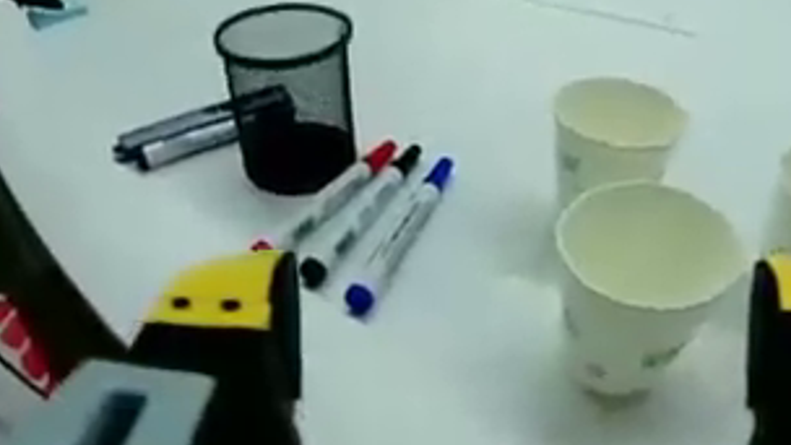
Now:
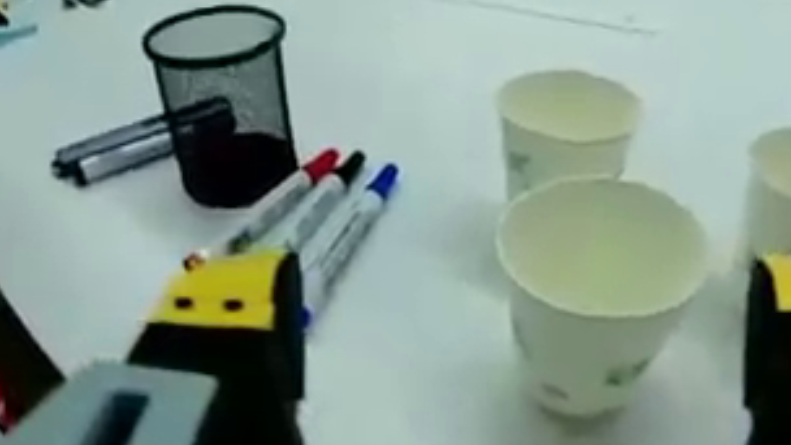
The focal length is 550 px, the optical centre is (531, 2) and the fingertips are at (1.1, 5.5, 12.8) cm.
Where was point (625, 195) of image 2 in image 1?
[669, 201]
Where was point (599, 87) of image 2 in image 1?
[646, 96]
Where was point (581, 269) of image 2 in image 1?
[628, 264]
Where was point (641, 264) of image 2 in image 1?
[680, 262]
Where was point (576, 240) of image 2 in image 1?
[625, 239]
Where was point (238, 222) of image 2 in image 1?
[301, 210]
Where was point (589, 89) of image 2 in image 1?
[636, 98]
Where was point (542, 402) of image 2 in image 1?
[582, 380]
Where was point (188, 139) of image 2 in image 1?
[251, 127]
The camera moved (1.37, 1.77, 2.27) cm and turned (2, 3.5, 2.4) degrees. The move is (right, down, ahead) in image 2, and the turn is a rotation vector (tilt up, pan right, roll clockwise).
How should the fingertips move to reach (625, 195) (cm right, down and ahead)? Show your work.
Match in image 1: (669, 201)
Lens distortion: too large to triangulate
Estimated depth ≈ 20.1 cm
Right of the camera ≈ 3.6 cm
Down from the camera ≈ 7.5 cm
From the fingertips = (right, down, depth) - fingertips = (3.6, 7.5, 20.1) - (1.1, 5.5, 12.8) = (2.5, 2.0, 7.3) cm
Would the fingertips close on that exact spot? no
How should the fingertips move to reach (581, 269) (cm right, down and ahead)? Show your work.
Match in image 1: (628, 264)
Lens distortion: too large to triangulate
Estimated depth ≈ 20.2 cm
Right of the camera ≈ 2.0 cm
Down from the camera ≈ 10.8 cm
From the fingertips = (right, down, depth) - fingertips = (2.0, 10.8, 20.2) - (1.1, 5.5, 12.8) = (0.9, 5.3, 7.4) cm
Would the fingertips close on that exact spot? no
